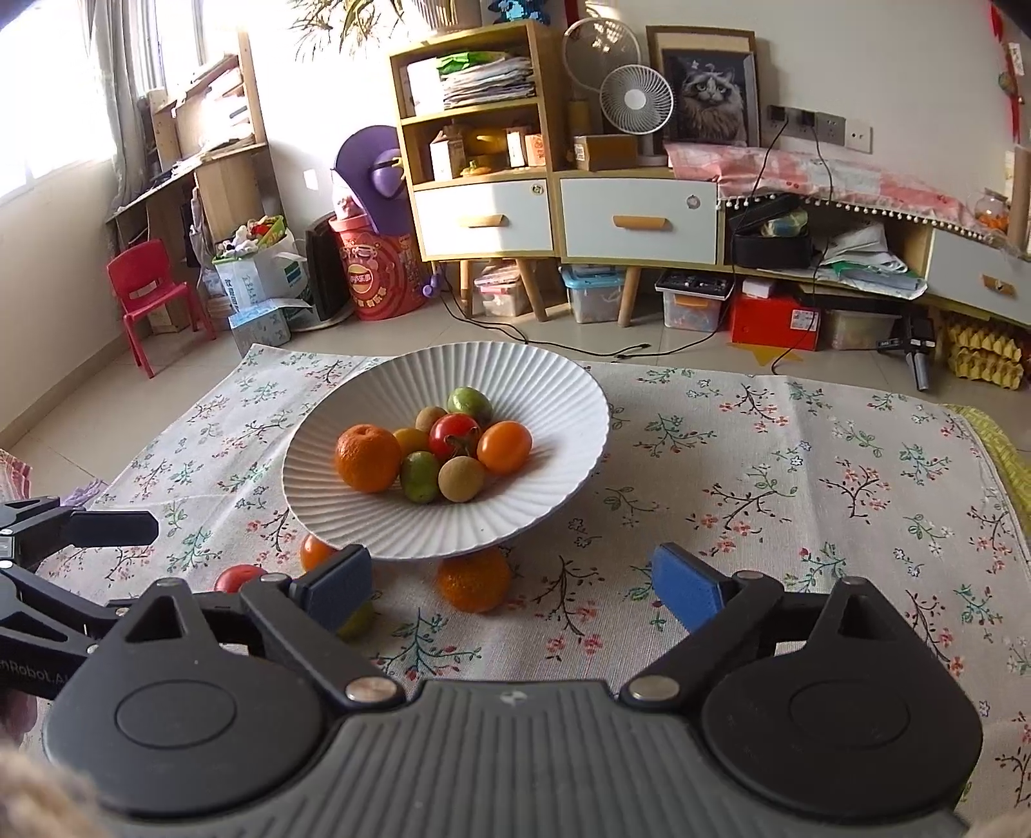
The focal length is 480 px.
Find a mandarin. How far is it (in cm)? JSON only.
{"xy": [474, 577], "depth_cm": 22.1}
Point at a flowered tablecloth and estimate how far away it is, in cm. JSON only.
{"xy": [806, 490], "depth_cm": 25.6}
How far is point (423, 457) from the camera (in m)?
0.289
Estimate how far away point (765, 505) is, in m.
0.255
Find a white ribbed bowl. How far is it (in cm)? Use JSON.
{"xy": [568, 399], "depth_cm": 31.5}
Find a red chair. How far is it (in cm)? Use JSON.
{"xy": [152, 292], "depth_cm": 155.0}
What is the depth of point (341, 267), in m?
1.404
